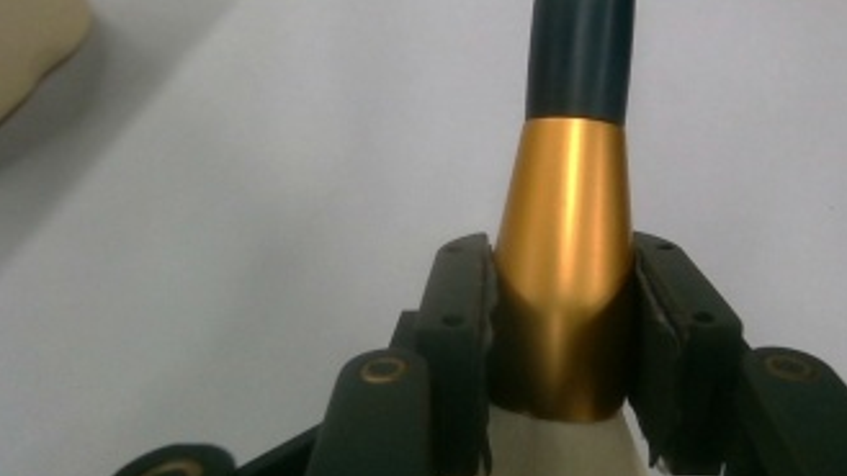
Determine whether the gold ferrule near [565, 258] is wider than 30 millimetres. -> no
Please estimate the real-world length of the gold ferrule near [565, 258], taking its longest visible dimension. Report lengths in mm. Leave out the unit. -> 39
